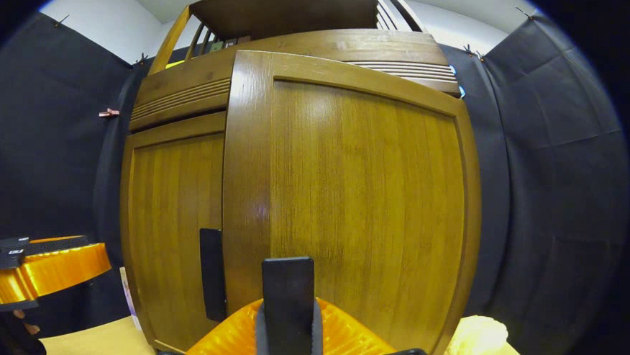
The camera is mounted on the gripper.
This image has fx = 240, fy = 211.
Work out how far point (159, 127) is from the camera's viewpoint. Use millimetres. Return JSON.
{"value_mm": 318}
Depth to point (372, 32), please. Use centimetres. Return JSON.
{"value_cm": 29.7}
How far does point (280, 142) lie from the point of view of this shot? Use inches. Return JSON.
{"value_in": 6.5}
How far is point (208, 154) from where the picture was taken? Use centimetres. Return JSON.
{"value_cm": 29.8}
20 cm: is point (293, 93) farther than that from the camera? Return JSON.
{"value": false}
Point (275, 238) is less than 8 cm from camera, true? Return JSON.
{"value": false}
